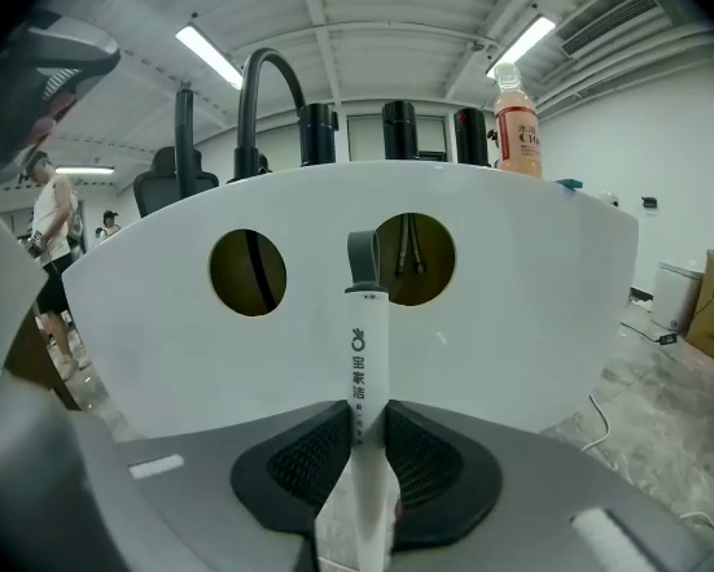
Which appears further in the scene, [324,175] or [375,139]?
[375,139]

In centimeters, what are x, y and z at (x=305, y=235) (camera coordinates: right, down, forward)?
(-5.4, -5.2, 19.9)

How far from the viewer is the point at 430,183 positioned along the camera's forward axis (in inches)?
7.22

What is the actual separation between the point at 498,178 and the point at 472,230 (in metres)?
0.071

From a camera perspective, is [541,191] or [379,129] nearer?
[541,191]

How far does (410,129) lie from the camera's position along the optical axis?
191 millimetres

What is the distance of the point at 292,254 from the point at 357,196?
0.293ft

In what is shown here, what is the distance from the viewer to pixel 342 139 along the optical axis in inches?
105.80

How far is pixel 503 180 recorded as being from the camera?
6.95 inches

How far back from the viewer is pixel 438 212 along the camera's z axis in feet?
0.620

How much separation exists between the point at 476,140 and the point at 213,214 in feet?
1.041

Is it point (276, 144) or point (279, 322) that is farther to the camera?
point (276, 144)

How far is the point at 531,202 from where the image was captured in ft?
0.585

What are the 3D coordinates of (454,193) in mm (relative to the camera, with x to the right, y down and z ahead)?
(101, -99, 184)

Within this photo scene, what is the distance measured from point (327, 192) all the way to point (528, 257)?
0.810ft

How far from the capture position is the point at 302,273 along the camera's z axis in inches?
8.13

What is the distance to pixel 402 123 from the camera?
18.6cm
